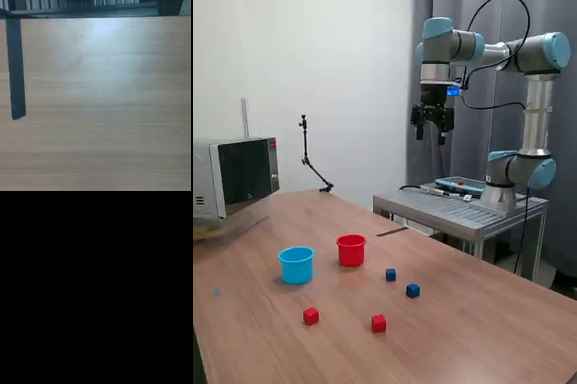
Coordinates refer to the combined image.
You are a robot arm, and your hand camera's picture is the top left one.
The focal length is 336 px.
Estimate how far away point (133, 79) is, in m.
0.522
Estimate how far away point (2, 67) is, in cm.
53.5
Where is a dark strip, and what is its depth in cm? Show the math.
Pixel: (16, 68)
Opposite edges: (12, 18), (19, 118)
Apparent size = √((19 - 12)² + (118 - 18)²) = 100 px
Physical size ≈ 15.7 cm
Depth = focal length × physical size / apparent size = 336 × 15.7 / 100 = 52.8 cm
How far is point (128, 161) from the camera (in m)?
0.536
